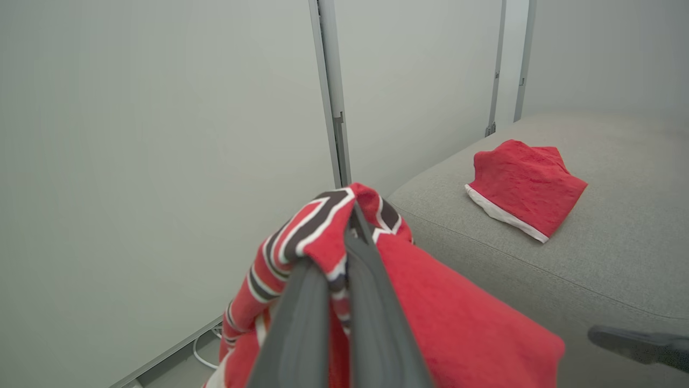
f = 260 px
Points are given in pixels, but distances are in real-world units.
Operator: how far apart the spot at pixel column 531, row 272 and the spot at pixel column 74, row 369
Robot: 889mm.
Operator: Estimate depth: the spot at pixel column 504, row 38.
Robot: 1320mm.
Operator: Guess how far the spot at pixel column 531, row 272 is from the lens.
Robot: 394mm.
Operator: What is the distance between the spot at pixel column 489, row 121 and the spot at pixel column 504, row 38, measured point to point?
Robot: 425mm.
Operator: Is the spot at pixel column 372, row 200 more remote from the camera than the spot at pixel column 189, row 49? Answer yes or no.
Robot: No.
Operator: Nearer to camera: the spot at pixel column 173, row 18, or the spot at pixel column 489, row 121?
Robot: The spot at pixel column 173, row 18.
